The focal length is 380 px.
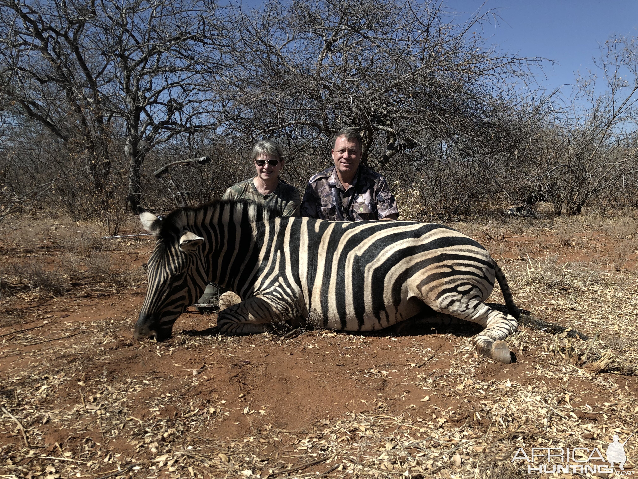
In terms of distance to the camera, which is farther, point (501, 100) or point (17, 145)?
point (17, 145)

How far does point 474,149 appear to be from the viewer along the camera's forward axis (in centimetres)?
984

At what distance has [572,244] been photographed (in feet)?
25.6

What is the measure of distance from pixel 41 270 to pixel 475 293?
5.30 meters

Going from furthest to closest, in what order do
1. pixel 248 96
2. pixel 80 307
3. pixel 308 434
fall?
pixel 248 96
pixel 80 307
pixel 308 434

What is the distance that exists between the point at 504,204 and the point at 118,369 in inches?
557

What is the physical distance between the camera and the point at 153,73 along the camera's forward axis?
1213cm

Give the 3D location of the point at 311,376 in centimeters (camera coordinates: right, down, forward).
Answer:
(-6, 104, 288)

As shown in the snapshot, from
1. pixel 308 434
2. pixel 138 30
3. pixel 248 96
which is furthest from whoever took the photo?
pixel 138 30

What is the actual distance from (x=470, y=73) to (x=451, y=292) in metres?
7.41

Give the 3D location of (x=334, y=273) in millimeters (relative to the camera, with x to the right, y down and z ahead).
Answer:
(148, 315, 3553)

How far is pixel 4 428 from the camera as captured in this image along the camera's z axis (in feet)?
7.47

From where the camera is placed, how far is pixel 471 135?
9398mm

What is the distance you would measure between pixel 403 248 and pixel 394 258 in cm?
12

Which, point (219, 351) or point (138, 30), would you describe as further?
point (138, 30)

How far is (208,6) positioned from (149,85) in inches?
124

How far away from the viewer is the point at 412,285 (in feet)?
11.2

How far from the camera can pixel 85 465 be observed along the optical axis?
79.4 inches

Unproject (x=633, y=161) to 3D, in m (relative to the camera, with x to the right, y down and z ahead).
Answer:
(10.07, -2.50, 12.14)

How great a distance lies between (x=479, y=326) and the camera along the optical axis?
3.73 metres

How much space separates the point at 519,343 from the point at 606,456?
1.13 metres

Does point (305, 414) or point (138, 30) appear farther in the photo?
point (138, 30)

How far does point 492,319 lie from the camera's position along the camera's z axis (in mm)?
3338
